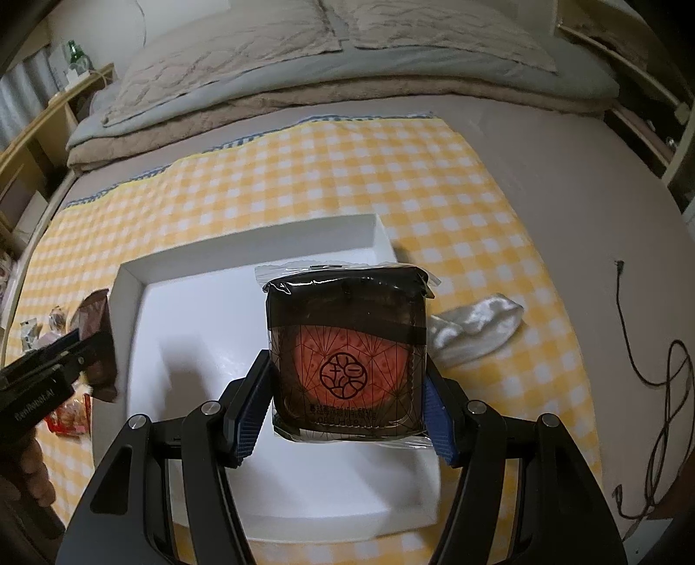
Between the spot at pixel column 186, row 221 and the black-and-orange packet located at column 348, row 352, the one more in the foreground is the black-and-orange packet located at column 348, row 352.
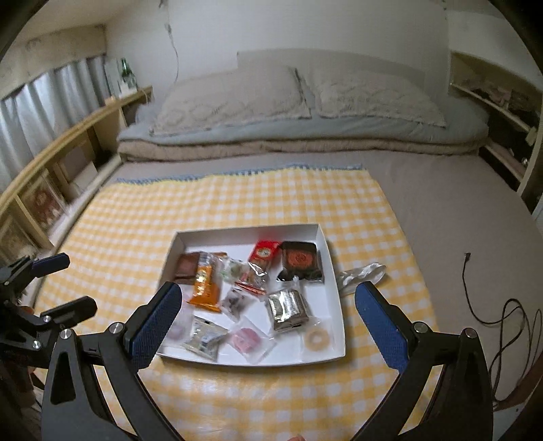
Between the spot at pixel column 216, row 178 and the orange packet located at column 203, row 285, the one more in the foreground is the orange packet located at column 203, row 285.
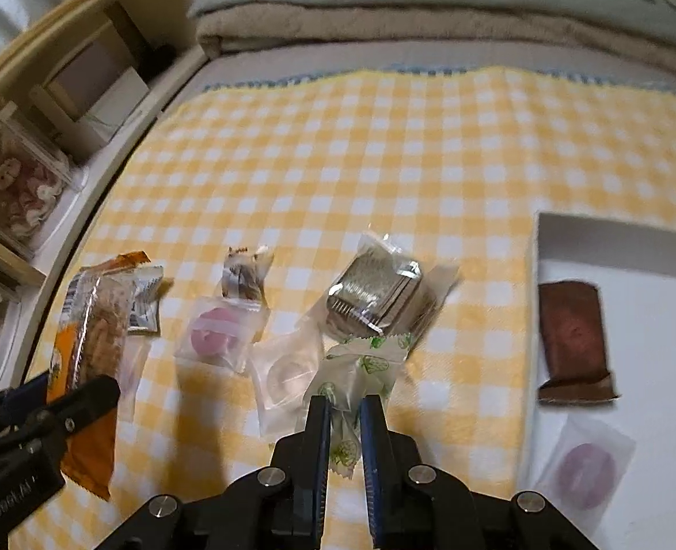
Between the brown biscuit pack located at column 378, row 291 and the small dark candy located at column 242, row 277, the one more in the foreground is the brown biscuit pack.
